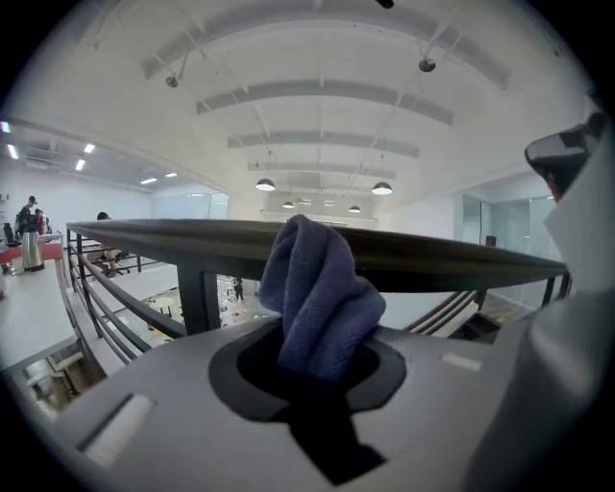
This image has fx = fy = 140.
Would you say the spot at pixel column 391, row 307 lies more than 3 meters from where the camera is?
Nope.
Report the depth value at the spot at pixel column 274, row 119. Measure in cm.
245.6 centimeters.
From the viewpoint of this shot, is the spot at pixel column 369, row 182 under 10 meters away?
Yep.
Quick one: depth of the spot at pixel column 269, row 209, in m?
6.605 meters.
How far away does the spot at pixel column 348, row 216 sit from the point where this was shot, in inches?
253.9 inches.
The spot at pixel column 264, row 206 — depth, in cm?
659.1 centimeters.
